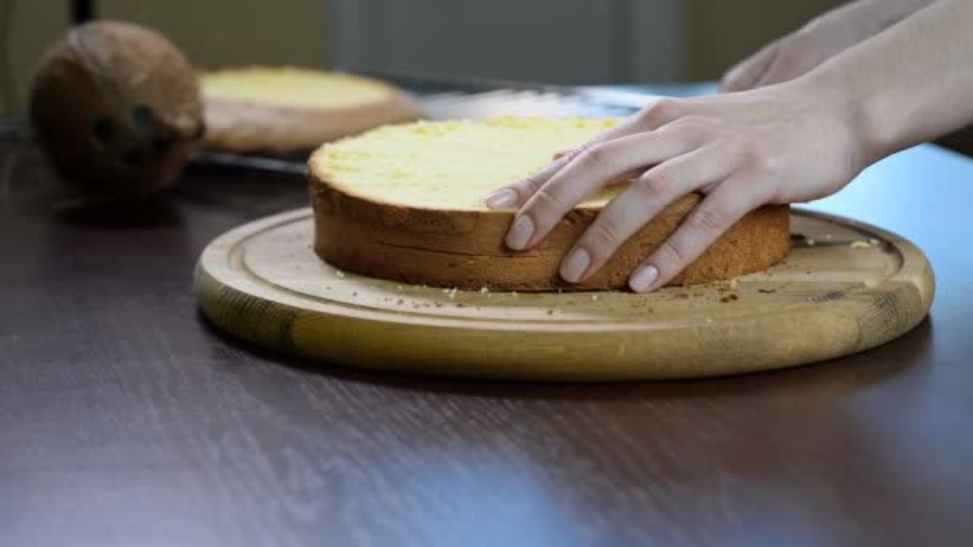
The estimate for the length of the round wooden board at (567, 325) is 0.314 m.
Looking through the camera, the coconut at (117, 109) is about 1.341 m away.
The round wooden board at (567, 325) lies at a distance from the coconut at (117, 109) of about 0.487 m.
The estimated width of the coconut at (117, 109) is 0.101 m.
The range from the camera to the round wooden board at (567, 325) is 0.945 m.
